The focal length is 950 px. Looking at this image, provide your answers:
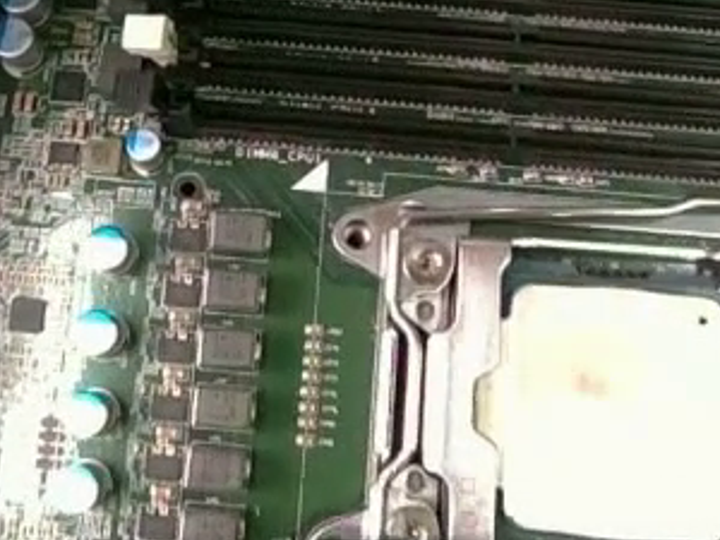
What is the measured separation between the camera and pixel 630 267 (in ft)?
0.57

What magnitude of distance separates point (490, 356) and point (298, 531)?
0.149 ft

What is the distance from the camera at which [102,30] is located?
0.587 feet

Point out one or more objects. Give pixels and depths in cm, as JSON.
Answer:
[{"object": "green circuit board", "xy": [327, 387], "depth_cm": 17.3}]

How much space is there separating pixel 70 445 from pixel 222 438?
27mm

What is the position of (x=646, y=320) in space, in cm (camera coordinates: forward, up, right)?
(17.0, -0.8, 5.0)

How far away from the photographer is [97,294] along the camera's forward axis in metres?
0.17

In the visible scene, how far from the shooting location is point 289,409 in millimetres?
172

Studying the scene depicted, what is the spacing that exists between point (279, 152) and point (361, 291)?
3.0 cm

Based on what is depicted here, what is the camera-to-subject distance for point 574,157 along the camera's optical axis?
18.0 centimetres

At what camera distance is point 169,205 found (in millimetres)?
175

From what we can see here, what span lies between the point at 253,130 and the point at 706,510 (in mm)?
103

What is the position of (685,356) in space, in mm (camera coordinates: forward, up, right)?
(170, -15, 56)

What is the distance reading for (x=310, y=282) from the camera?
6.90 inches

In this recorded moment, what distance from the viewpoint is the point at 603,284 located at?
173 millimetres
